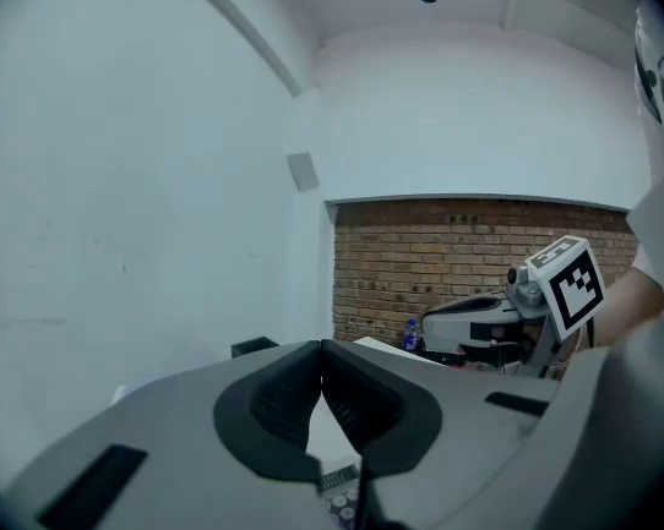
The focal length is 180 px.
1. I'd like the distance from the camera to pixel (x=348, y=276). Measure in centimeters.
Roughly 133.5cm.
2. Is pixel (x=333, y=164) further away from the camera than pixel (x=409, y=159)? (yes/no)
Yes.
3. Which is nearer to us in this shot, pixel (x=166, y=362) or pixel (x=208, y=327)?
Pixel (x=166, y=362).
4. distance from camera to pixel (x=342, y=218) (centimeters)?
Roughly 134.5cm.
5. What's the distance from my viewpoint to pixel (x=368, y=295) (centimeters)?
Roughly 128.9cm.
6. How far does pixel (x=409, y=159) sit from pixel (x=348, y=276) (centimeters)?
Roughly 88.5cm.
7. If you stretched a string from pixel (x=342, y=218) straight to pixel (x=208, y=327), how long would it be (centimeters)?
Roughly 108.7cm.
